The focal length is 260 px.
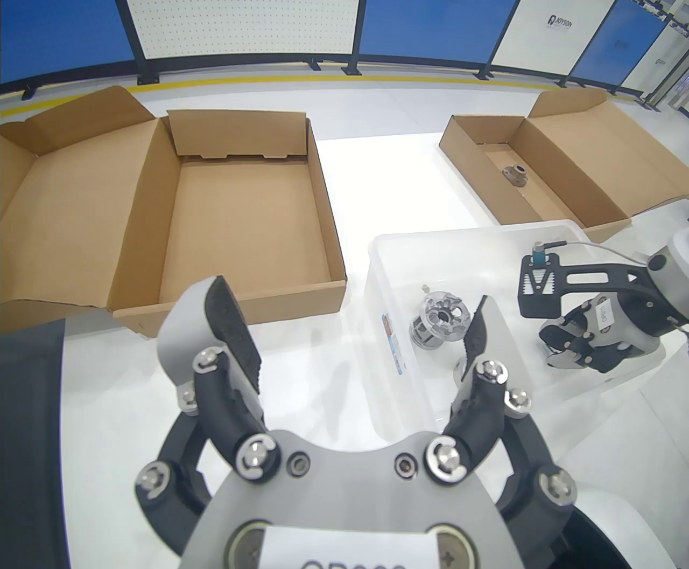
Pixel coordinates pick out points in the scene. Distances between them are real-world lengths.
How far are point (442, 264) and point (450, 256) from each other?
0.052 feet

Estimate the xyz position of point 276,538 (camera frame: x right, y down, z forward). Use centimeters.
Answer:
(-1.2, 5.0, 4.8)

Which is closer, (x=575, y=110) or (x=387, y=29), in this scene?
(x=575, y=110)

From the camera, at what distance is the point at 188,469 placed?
7.5cm

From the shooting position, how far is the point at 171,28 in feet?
3.732

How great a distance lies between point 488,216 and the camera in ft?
1.435

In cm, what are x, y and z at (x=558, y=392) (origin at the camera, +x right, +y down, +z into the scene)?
(28.0, 13.3, 30.7)

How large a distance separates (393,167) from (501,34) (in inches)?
91.91

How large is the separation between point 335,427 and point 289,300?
0.137 meters

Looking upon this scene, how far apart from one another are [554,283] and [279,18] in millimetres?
1863

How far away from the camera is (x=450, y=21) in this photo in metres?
1.556

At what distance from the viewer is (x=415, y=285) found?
35.3 centimetres

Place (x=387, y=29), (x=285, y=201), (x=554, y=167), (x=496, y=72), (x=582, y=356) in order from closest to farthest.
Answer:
1. (x=582, y=356)
2. (x=285, y=201)
3. (x=554, y=167)
4. (x=387, y=29)
5. (x=496, y=72)

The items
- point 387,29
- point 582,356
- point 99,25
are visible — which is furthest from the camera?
point 387,29

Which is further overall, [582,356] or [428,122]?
[428,122]

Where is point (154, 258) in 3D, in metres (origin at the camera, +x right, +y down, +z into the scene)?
(-0.220, -0.034, 0.305)

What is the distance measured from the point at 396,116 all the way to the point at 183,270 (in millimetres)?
1548

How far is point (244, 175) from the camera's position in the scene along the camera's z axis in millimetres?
411

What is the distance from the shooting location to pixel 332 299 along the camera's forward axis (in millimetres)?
285

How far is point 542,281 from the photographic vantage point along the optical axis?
23.7cm

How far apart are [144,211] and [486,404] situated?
376 millimetres

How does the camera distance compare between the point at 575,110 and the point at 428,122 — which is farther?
the point at 428,122

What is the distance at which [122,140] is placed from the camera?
337mm
